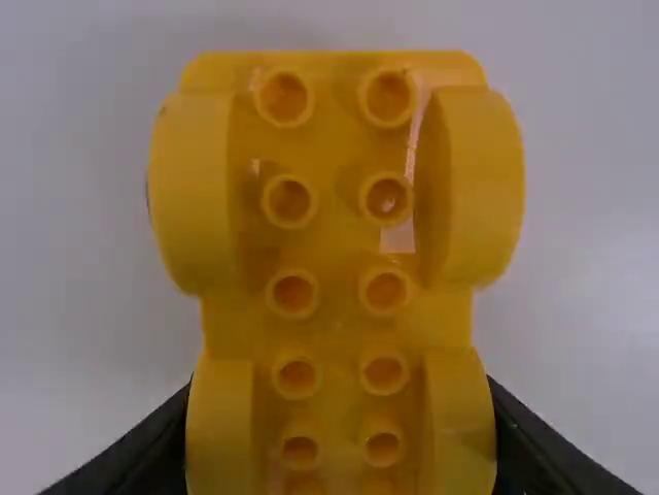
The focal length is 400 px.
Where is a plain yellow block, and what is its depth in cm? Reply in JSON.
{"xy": [337, 191], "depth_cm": 7.1}
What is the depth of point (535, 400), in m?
0.13
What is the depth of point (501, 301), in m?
0.12
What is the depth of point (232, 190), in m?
0.06
